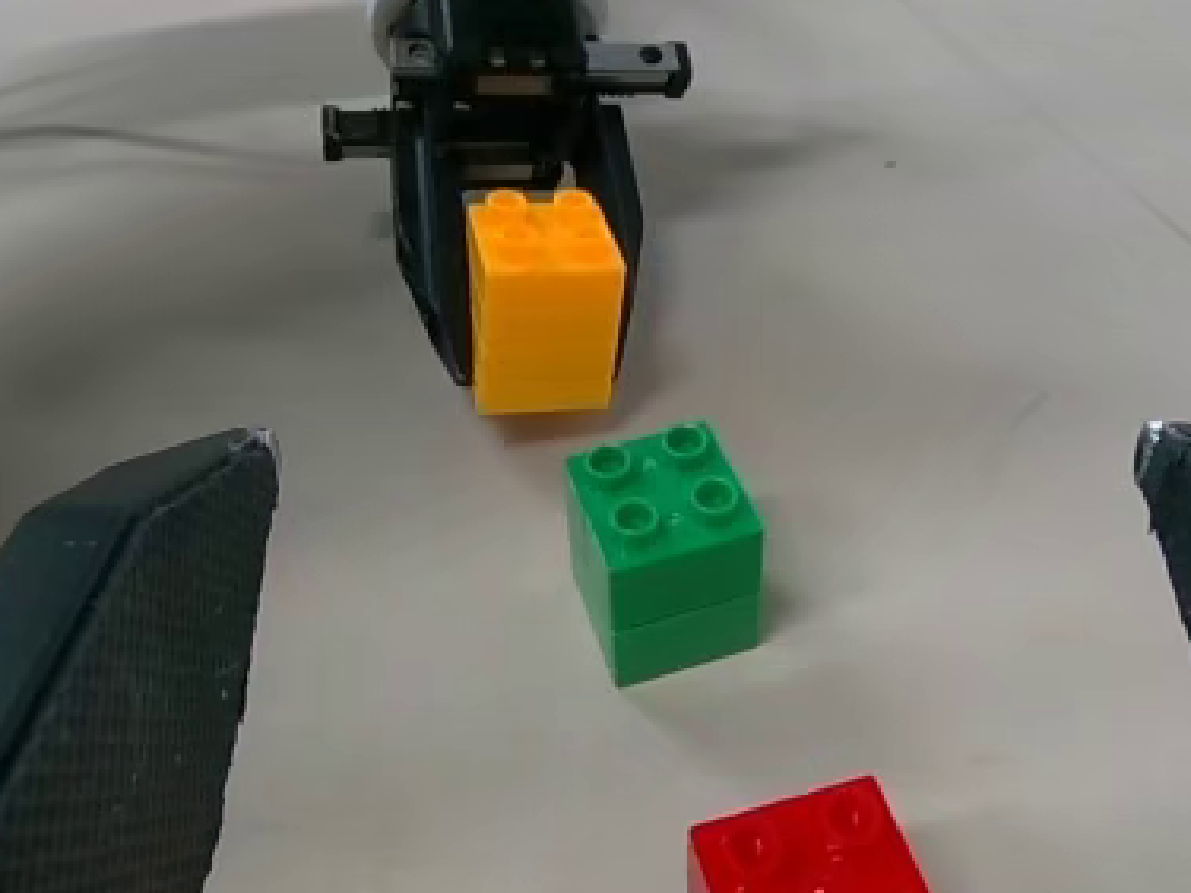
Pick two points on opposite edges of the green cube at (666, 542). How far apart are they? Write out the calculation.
Actual size ≈ 4.6 cm
Edges: (636, 442), (702, 660)
Size in pixels = √((702 - 636)² + (660 - 442)²) = 228 px
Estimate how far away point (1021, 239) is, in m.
0.35
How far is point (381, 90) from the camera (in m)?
0.42
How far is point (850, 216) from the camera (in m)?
0.36
